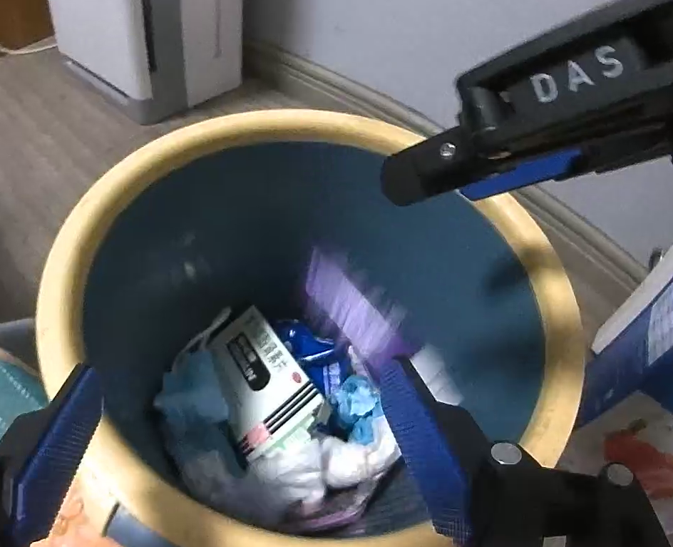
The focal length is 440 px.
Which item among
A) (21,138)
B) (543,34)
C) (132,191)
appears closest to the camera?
(543,34)

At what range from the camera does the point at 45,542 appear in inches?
4.68

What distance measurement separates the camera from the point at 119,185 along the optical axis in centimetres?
20.6

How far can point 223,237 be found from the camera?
29.8 centimetres

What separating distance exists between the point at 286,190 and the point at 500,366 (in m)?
0.182

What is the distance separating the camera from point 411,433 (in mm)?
100

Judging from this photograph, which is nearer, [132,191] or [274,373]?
[132,191]

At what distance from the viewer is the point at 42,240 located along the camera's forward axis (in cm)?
48.5

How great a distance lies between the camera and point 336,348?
0.381 m

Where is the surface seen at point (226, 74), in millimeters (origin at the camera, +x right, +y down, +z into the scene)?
(-195, -375, 747)

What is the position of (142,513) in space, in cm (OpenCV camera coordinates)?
(-5.8, 7.8, 11.5)

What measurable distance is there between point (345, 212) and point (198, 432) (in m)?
0.188

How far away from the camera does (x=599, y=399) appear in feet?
1.211

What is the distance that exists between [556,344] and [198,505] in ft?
0.569

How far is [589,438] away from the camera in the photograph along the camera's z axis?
40.8 centimetres

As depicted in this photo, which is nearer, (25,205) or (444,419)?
(444,419)

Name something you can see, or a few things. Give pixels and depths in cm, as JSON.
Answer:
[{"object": "purple wrapper", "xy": [357, 306], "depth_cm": 36.8}, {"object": "bin", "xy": [72, 282], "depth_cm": 16.5}]
